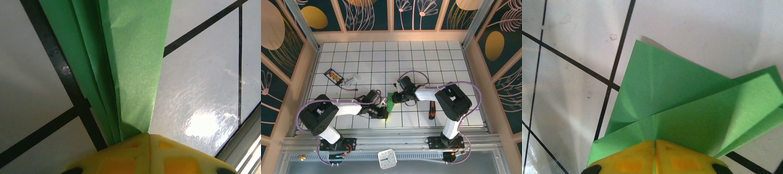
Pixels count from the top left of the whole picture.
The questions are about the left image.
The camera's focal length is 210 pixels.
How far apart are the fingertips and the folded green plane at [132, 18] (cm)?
5.7 cm
